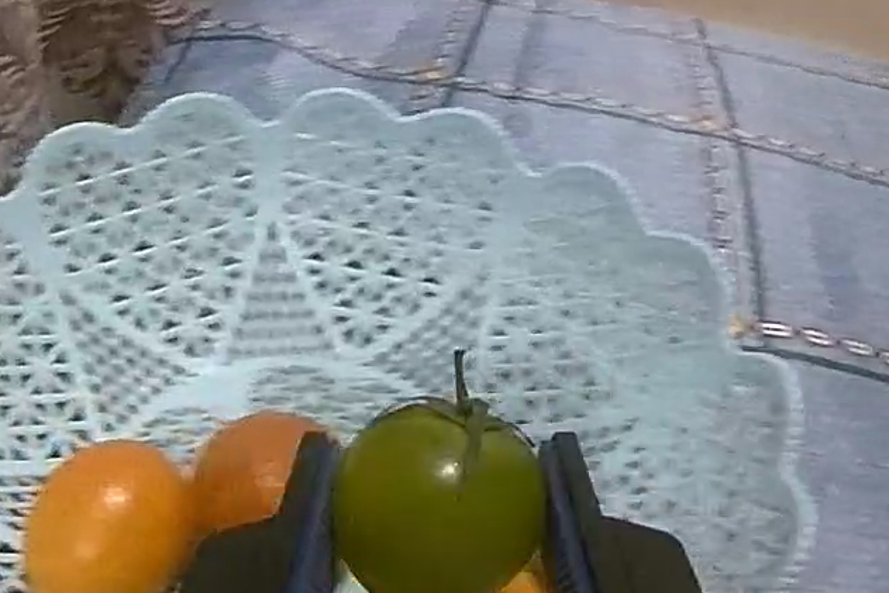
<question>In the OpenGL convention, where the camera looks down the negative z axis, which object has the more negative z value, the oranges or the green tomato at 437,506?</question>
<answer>the oranges</answer>
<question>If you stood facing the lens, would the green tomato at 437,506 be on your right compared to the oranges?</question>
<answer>no</answer>
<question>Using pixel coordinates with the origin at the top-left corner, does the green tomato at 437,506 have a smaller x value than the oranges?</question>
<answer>no</answer>
